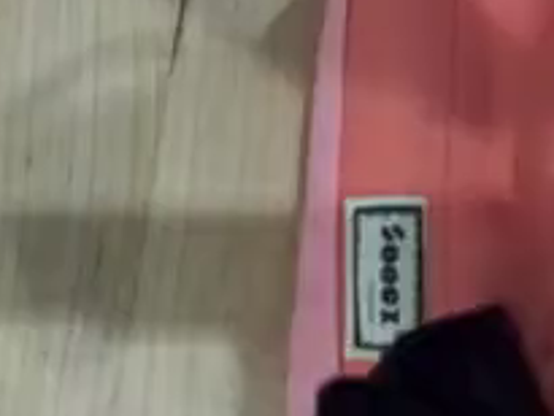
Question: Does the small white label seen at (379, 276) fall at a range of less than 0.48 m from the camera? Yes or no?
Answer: yes

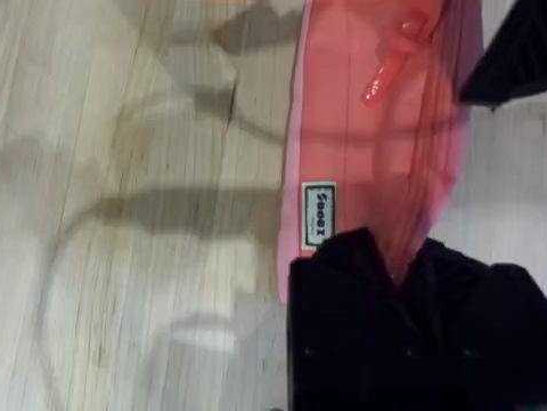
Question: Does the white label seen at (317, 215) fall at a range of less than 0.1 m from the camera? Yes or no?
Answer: no

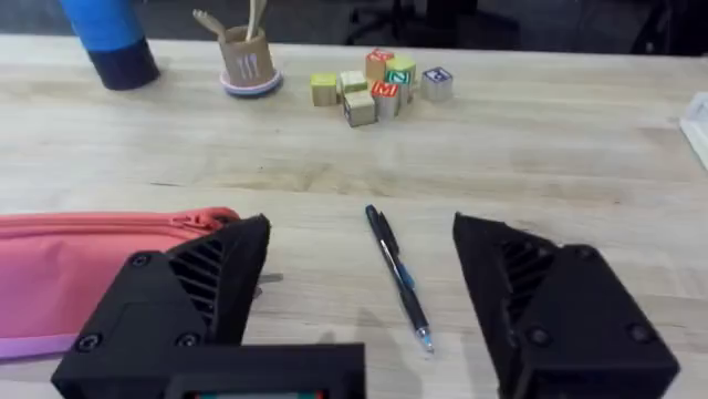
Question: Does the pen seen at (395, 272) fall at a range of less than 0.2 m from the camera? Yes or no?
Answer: no

